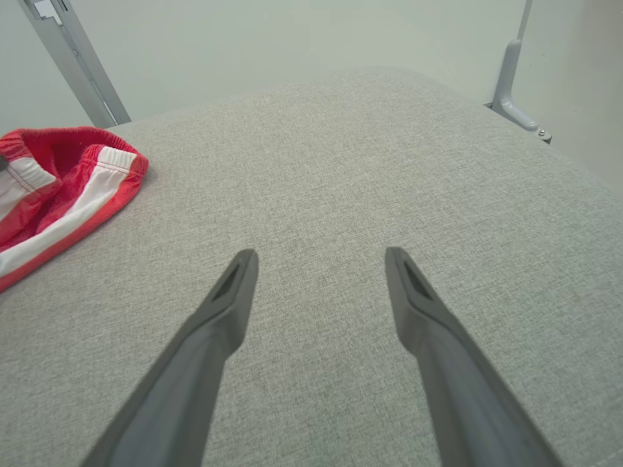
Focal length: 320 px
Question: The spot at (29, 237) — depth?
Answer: 21.8 cm

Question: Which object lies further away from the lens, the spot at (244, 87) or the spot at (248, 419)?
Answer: the spot at (244, 87)

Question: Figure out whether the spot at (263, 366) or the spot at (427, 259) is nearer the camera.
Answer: the spot at (263, 366)

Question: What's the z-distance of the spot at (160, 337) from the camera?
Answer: 17.6 cm

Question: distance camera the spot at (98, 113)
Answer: 60.5 cm

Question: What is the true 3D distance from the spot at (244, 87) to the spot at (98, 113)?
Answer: 29.1 cm

